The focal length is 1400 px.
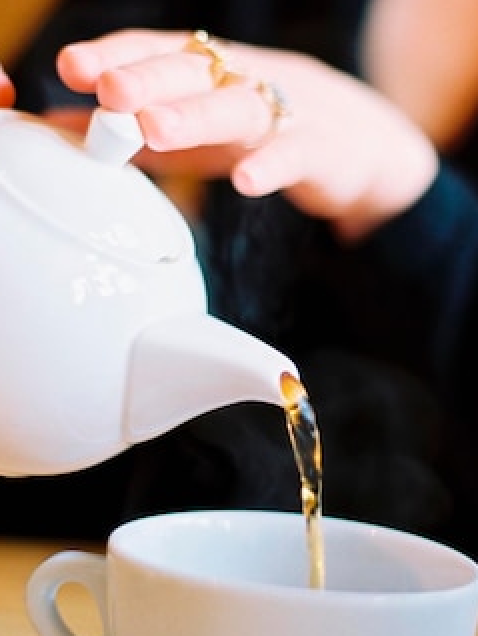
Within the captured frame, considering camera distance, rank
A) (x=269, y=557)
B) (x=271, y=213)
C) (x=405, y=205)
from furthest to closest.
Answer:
(x=271, y=213) → (x=405, y=205) → (x=269, y=557)

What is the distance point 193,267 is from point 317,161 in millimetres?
213

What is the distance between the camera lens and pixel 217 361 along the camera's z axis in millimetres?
516

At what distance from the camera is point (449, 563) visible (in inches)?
22.1

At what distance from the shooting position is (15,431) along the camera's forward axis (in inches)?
21.0

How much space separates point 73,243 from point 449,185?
44 cm

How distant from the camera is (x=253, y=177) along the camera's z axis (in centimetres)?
63

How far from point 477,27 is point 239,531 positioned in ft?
2.71

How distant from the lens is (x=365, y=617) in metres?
0.48

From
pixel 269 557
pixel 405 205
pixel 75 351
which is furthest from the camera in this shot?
pixel 405 205

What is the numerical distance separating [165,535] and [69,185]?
149mm

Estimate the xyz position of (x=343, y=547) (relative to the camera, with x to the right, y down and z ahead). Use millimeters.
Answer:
(45, 99, 604)

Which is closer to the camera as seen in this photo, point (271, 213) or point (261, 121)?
point (261, 121)

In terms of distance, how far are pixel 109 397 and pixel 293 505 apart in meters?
0.47

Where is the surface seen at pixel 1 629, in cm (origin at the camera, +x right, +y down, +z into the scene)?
(-13, 17, 76)

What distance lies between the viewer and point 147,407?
0.53 metres

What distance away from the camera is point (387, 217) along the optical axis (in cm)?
89

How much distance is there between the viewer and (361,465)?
1.14 meters

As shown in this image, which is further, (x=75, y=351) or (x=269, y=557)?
(x=269, y=557)

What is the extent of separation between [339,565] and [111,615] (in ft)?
0.39

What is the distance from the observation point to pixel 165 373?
1.72ft

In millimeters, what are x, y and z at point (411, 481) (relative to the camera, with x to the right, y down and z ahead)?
(146, 139, 1182)
